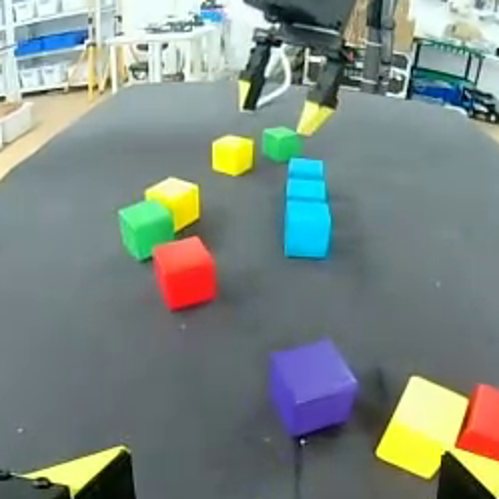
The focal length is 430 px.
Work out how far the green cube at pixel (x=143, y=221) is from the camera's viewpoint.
10.6 inches
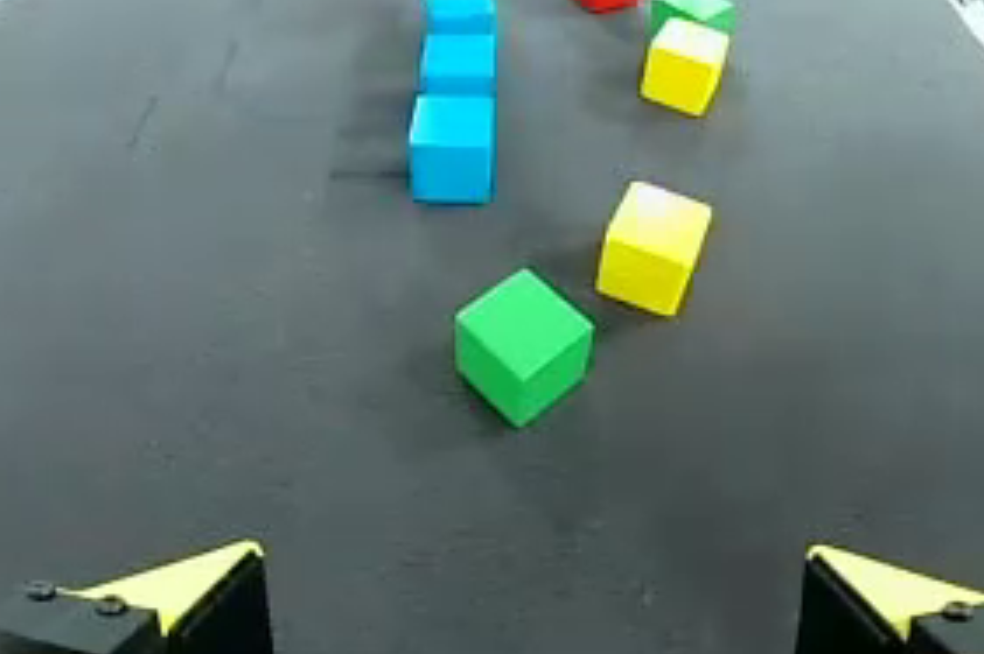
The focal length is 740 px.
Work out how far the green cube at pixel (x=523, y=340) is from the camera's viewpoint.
8.5 inches
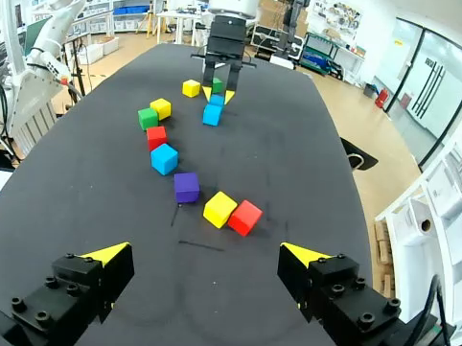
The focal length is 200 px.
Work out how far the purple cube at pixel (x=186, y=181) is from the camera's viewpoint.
10.5 inches
